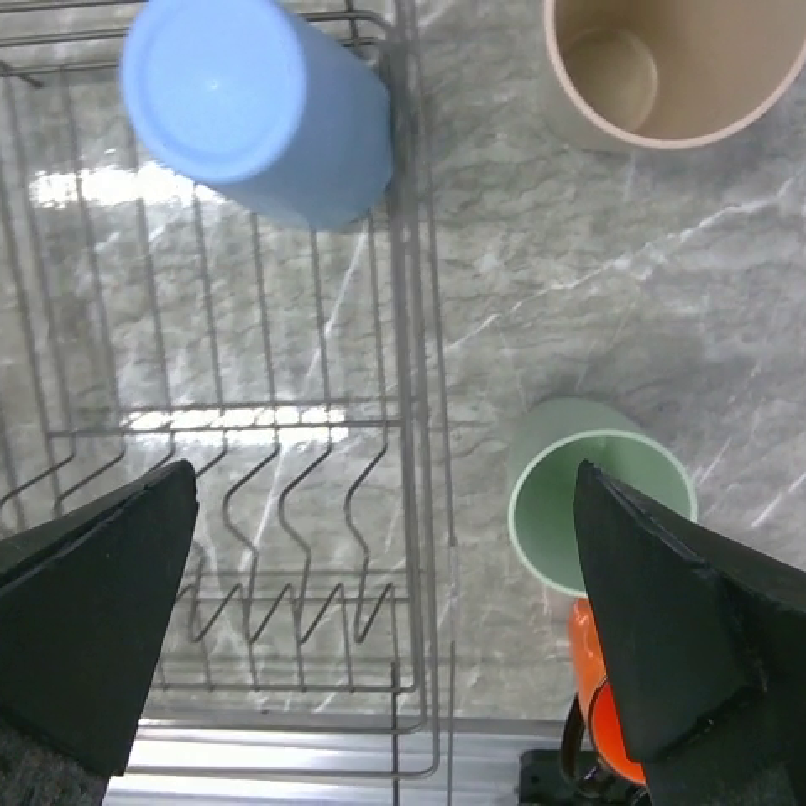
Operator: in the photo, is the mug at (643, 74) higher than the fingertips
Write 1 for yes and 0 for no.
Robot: 1.
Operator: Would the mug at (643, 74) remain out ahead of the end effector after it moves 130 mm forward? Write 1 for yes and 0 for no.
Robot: 1
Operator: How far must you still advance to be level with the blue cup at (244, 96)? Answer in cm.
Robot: Approximately 11.7 cm.
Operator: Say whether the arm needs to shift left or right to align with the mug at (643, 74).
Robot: The answer is right.
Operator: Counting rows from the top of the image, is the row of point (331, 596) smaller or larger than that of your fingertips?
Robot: The row number is larger for point (331, 596).
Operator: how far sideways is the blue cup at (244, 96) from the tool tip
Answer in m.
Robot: Best guess: 0.044 m to the left.
